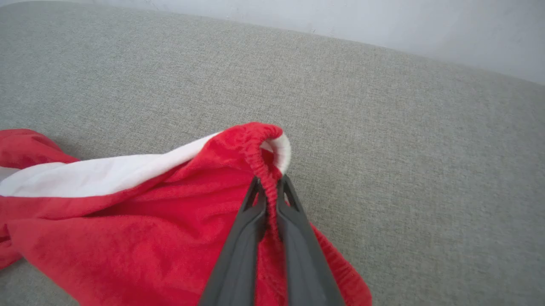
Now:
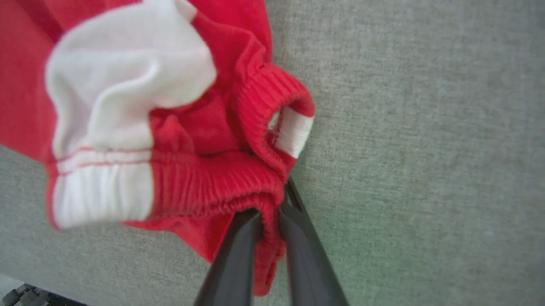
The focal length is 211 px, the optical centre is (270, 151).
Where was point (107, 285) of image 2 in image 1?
out of view
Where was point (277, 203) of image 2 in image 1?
moved
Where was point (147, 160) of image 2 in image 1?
out of view
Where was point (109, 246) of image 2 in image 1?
out of view
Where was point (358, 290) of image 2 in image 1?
out of view
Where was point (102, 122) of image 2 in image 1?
out of view
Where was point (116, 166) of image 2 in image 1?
out of view
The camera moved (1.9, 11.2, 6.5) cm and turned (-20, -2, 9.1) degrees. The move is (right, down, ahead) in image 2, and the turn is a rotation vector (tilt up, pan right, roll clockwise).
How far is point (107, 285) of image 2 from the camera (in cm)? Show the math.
In image 1: out of view, so can't triangulate
Depth ≈ 12.1 cm
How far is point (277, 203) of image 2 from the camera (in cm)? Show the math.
In image 1: it moved, so can't triangulate
Depth ≈ 8.0 cm
